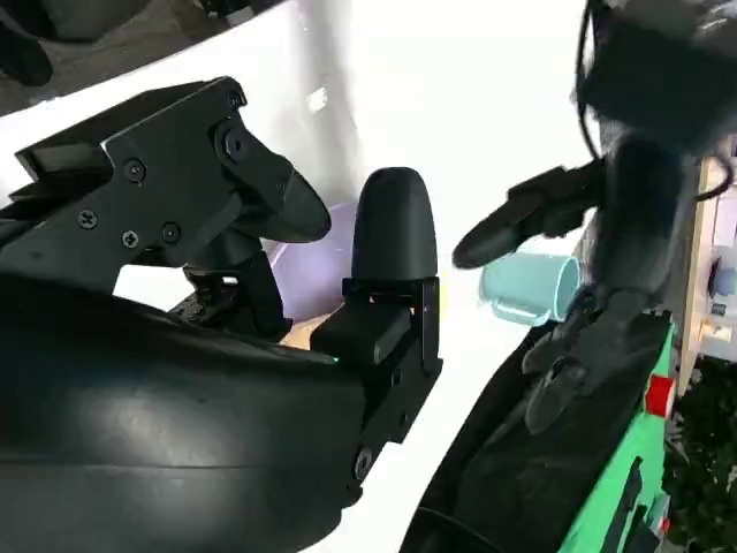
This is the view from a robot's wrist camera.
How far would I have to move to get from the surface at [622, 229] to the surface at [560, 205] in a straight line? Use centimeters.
About 3.8 cm.
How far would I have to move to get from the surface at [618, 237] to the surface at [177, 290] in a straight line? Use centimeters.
About 25.7 cm.
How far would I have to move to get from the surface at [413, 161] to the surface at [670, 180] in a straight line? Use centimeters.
About 26.3 cm.
